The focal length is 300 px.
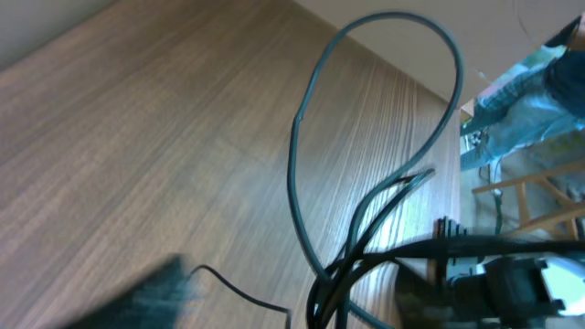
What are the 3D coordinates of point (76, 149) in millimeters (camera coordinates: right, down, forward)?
(-288, -21, 390)

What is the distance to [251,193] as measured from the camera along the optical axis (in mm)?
459

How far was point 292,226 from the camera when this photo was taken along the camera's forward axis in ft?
1.505

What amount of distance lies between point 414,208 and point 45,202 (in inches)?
22.84

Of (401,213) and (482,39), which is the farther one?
(482,39)

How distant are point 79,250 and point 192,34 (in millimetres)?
422

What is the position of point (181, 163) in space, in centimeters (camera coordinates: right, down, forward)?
(-16.5, -0.3, 43.7)

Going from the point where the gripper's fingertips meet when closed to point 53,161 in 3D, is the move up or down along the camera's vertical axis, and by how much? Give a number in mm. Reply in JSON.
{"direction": "up", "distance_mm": 39}

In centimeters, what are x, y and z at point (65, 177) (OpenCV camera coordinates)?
(-28.7, 1.6, 36.9)

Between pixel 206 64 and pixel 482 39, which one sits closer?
pixel 206 64

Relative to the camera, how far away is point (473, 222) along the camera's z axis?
1.839 metres

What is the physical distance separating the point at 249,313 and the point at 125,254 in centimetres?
17.0

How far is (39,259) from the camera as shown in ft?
1.058

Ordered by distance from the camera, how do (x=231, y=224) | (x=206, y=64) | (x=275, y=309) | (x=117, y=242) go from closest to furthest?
1. (x=117, y=242)
2. (x=275, y=309)
3. (x=231, y=224)
4. (x=206, y=64)

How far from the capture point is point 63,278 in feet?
1.058

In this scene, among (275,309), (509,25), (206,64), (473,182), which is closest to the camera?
(275,309)

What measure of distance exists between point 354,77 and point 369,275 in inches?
17.62

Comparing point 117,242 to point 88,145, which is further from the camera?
point 88,145

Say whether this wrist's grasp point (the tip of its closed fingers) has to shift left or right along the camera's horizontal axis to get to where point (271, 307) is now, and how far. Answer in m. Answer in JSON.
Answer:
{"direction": "left", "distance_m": 0.027}

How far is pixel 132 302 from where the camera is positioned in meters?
0.062

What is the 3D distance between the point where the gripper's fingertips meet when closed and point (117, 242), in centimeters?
34.4

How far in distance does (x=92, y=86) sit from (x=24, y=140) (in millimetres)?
118

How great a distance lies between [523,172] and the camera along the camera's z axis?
7.490 feet

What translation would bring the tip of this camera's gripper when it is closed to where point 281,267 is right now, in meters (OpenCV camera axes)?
(-0.016, 0.112, 0.326)

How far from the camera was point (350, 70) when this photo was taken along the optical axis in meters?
0.707

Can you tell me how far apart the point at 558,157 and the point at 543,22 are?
230.3 cm

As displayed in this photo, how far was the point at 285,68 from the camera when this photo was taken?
62.2 centimetres
